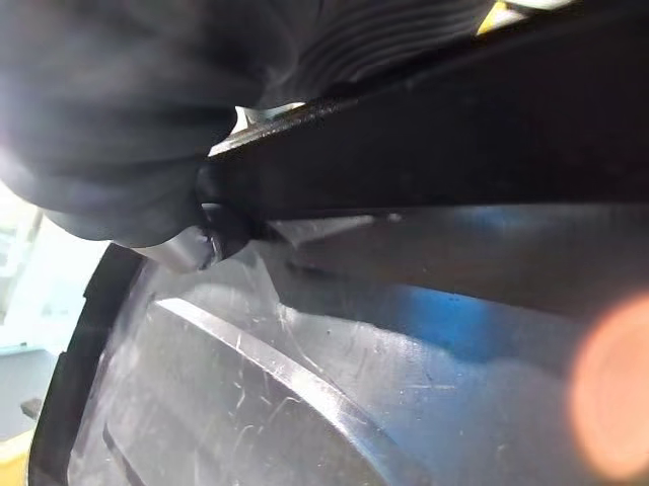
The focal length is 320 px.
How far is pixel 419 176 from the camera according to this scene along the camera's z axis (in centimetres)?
8.3

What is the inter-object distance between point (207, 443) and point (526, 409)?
106 mm

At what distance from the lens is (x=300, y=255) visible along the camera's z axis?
0.370 ft

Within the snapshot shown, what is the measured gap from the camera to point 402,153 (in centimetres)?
8.1

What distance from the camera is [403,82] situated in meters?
0.071

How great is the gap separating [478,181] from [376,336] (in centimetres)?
4.8

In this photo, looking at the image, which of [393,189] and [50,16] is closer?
[50,16]

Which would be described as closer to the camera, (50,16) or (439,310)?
(50,16)

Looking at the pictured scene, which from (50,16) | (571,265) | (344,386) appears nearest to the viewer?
(50,16)

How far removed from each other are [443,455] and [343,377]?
3.0cm

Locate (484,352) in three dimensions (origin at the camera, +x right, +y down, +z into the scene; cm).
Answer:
(4.0, 2.2, 7.3)

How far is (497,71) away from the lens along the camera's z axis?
0.062 m

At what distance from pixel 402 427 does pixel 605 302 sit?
0.052 meters

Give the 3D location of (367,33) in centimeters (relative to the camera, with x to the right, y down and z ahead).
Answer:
(1.3, -4.9, 6.9)

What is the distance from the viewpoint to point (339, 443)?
87mm

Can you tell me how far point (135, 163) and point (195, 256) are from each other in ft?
0.140

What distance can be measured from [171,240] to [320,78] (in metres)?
0.062

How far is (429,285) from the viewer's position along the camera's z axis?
84mm

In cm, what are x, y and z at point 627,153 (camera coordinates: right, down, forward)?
(6.1, -2.0, 6.1)

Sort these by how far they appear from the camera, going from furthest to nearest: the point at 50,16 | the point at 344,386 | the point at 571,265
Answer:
the point at 344,386, the point at 571,265, the point at 50,16

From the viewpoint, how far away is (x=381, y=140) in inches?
3.19

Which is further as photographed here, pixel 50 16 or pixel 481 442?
pixel 481 442

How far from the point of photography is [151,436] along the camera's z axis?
14.9cm
